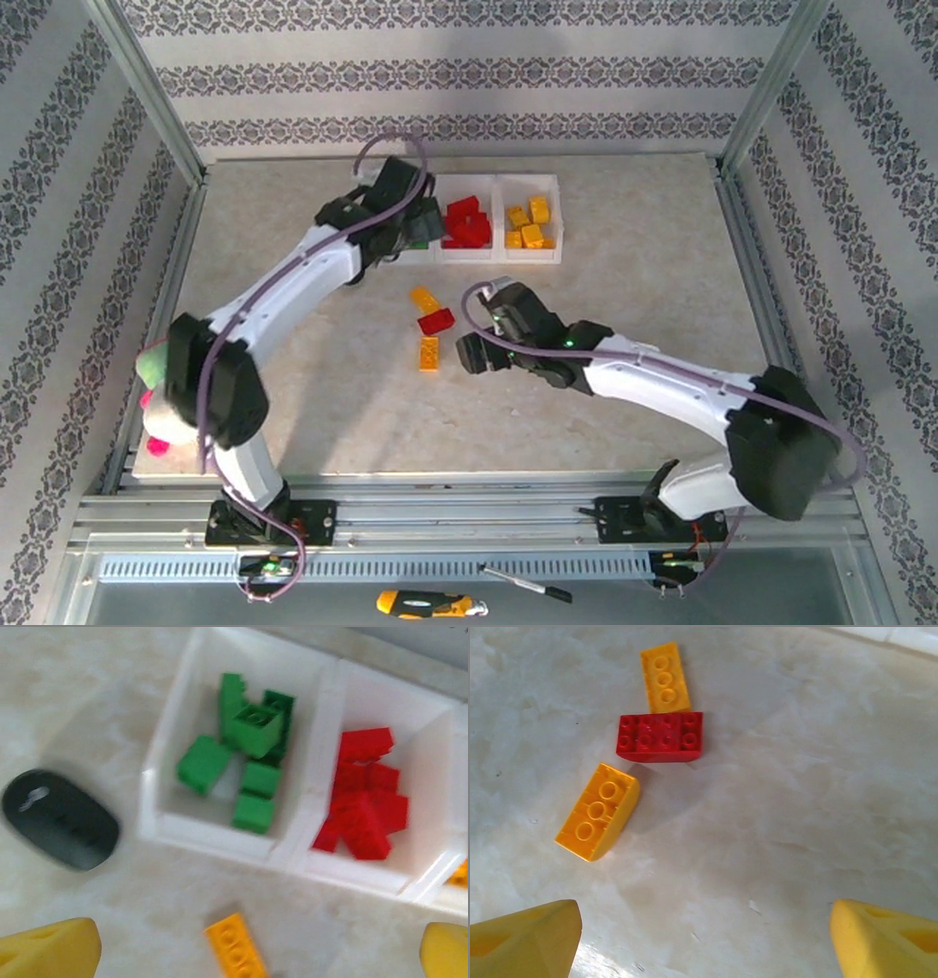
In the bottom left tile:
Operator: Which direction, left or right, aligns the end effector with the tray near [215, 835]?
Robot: left
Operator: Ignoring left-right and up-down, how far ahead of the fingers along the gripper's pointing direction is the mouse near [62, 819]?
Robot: about 15.1 cm
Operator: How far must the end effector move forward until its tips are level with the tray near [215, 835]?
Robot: about 15.3 cm
